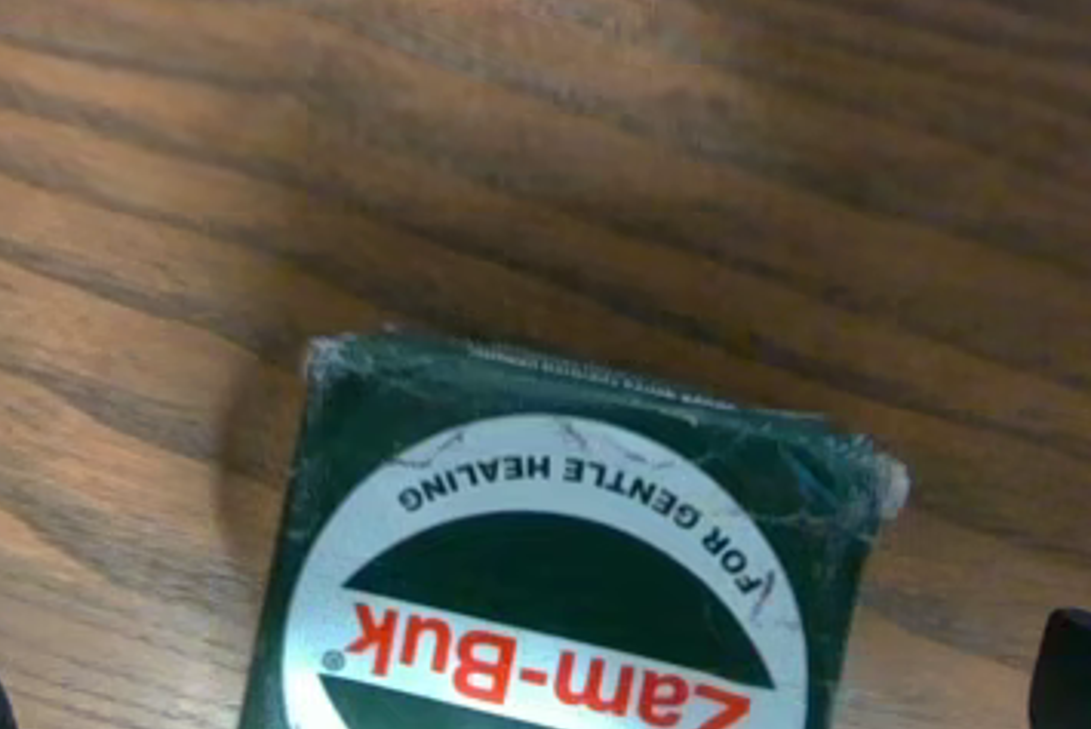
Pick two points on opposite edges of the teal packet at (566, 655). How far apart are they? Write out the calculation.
Physical size: about 6.0 cm
Endpoints: (269, 599), (831, 705)
Size in the image = sqrt((831 - 269)^2 + (705 - 599)^2) = 572 px
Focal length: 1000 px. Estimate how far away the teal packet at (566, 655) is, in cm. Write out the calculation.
Distance from the camera = focal length * physical size / size in the image = 1000 * 6.0 / 572 = 10.5 cm
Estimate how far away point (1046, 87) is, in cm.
12.4
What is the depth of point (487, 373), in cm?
10.9
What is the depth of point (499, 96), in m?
0.132
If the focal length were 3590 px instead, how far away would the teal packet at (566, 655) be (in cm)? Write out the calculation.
Distance from the camera = focal length * physical size / size in the image = 3590 * 6.0 / 572 = 37.7 cm
